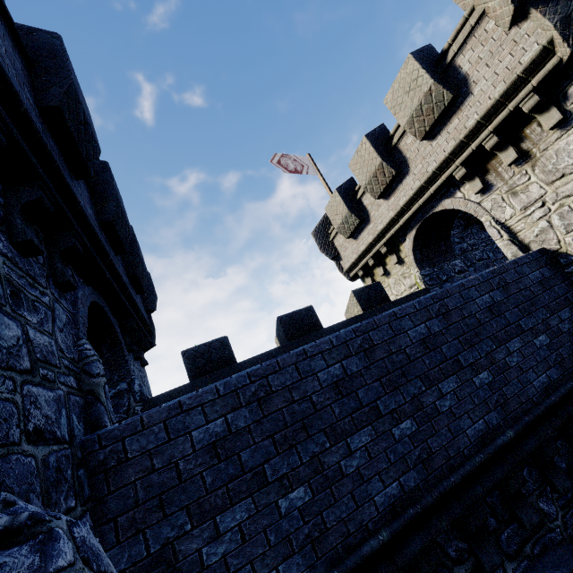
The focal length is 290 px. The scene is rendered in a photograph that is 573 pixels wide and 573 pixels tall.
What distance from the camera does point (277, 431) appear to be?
385 centimetres

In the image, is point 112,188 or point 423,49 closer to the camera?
point 112,188

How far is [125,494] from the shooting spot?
3.20m

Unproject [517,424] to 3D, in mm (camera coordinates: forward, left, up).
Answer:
(4711, -3791, -2274)

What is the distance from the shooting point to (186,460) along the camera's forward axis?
3.47m

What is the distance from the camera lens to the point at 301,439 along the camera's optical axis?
3881 mm

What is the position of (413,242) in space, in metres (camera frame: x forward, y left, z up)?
(10.49, -4.64, 1.62)

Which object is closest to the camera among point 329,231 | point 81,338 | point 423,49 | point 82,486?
point 82,486

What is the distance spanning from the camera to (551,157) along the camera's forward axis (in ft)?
21.3

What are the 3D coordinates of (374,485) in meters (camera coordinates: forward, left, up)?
(3.85, -1.19, -2.68)

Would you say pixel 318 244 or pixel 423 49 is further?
pixel 318 244

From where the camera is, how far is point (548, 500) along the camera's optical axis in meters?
4.85

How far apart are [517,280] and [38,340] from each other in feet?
27.6

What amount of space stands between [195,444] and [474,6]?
10503mm

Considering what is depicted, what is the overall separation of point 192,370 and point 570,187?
10083 mm

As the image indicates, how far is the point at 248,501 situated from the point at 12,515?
2.38m

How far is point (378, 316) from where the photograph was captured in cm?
505

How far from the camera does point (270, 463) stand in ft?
12.1

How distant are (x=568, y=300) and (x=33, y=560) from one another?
30.2 feet

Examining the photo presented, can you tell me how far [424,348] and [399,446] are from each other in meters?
1.66

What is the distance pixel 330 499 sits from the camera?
12.0 ft

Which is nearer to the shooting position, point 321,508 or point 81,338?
point 321,508

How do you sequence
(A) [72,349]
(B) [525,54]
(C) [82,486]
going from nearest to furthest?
(C) [82,486], (A) [72,349], (B) [525,54]
